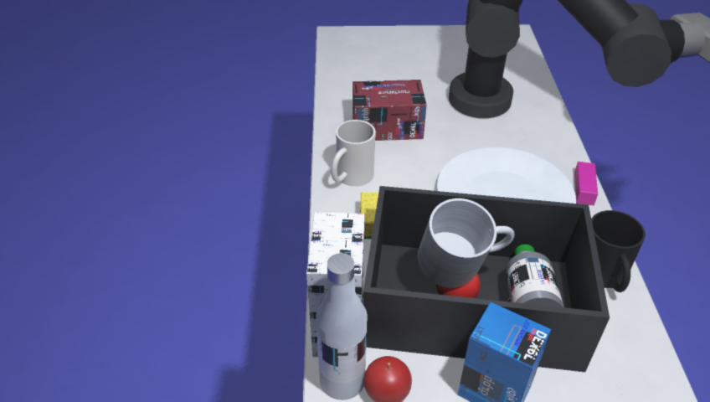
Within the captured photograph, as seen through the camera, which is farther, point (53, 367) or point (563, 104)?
point (53, 367)

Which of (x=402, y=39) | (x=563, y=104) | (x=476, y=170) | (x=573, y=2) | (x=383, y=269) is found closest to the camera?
(x=383, y=269)

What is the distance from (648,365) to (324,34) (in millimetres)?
1000

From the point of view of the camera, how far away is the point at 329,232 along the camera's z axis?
815 mm

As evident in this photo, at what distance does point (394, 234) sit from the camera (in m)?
1.015

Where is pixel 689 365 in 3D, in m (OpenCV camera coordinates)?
(0.869, 0.427, 1.699)

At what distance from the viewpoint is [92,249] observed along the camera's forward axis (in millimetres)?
1987

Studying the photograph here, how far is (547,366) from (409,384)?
7.85 inches

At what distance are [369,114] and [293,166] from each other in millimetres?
1112

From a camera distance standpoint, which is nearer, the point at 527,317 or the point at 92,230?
the point at 527,317

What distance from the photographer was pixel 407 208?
974 millimetres

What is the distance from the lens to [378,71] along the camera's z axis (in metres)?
1.408

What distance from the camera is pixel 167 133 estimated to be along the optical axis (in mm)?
2407

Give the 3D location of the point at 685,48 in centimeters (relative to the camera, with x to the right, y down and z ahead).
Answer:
(54.7, -25.2, 108.4)

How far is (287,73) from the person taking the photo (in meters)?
2.707

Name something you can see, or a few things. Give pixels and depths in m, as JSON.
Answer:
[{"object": "box", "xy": [501, 357], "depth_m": 0.748}, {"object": "bottle", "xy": [342, 332], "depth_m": 0.743}]

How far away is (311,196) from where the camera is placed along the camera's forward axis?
1120mm

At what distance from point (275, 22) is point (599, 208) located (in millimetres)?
2237
